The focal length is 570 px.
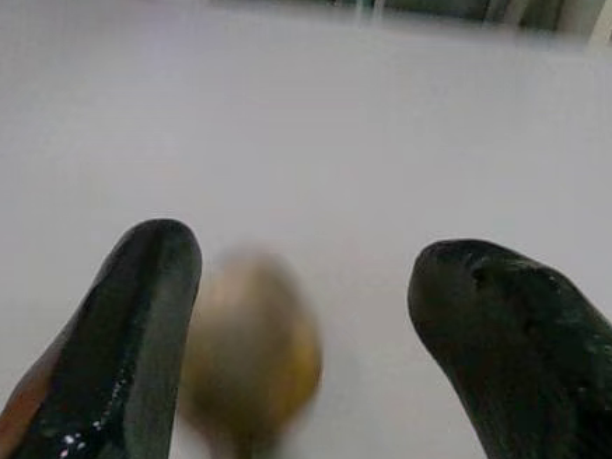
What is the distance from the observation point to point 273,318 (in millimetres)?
153

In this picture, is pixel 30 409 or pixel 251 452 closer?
pixel 30 409

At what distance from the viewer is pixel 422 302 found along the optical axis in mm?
103

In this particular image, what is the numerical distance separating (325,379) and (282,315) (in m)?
0.021

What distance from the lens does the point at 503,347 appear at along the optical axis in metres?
0.075

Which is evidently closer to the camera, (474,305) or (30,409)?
(30,409)

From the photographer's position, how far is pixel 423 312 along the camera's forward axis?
10.2 centimetres

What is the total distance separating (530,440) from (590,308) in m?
0.018

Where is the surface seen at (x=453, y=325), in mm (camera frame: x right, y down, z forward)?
(23, 15, 91)

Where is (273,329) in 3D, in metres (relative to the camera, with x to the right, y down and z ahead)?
(-0.009, 0.026, 0.150)

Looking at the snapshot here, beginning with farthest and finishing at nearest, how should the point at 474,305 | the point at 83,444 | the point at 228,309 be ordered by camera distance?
the point at 228,309
the point at 474,305
the point at 83,444

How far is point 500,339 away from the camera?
0.250 feet

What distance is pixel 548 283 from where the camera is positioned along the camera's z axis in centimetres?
7.7

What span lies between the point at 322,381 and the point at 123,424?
9.8cm

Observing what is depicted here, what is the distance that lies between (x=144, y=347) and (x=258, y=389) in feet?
0.255

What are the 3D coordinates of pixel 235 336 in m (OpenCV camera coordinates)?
(-0.018, 0.028, 0.146)

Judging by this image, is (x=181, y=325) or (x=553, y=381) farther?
(x=181, y=325)

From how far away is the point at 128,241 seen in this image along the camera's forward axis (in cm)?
8.7

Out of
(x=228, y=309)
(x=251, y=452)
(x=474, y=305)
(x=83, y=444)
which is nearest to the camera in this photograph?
(x=83, y=444)

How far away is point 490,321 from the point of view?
0.258ft

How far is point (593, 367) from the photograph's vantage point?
64 millimetres

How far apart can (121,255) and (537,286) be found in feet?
0.190
